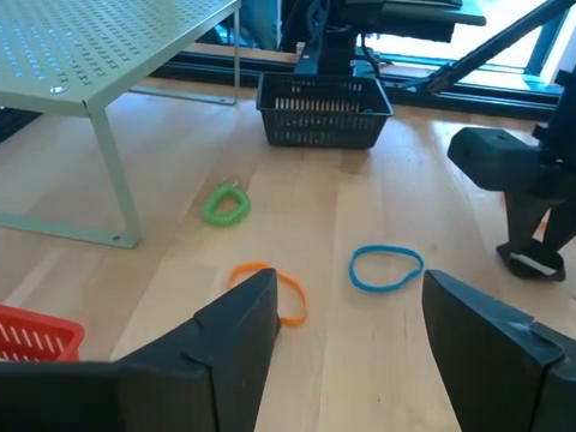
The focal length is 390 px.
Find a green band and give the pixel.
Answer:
[226,205]

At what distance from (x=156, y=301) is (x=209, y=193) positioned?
0.135 metres

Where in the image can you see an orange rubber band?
(303,299)

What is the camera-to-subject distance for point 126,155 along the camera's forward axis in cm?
44.7

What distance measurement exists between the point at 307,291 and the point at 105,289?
155mm

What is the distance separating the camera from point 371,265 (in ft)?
1.083

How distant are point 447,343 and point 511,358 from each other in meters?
0.024

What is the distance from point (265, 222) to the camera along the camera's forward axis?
0.369 m

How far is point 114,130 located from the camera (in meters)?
0.488

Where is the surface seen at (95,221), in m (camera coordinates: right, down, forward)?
(-0.173, 0.005, 0.361)

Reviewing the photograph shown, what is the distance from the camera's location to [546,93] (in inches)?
22.74

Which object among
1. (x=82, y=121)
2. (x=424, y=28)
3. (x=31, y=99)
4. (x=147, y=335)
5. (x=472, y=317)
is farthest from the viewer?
(x=424, y=28)

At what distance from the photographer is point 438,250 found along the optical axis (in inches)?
13.66

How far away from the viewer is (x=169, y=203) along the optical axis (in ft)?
1.260

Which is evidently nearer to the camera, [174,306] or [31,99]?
[31,99]

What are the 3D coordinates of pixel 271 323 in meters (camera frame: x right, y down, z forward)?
(-0.004, 0.026, 0.095)

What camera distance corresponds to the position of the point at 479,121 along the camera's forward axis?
1.814 ft

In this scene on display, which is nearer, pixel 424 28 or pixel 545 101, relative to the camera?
pixel 545 101

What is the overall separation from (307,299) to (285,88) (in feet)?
1.067
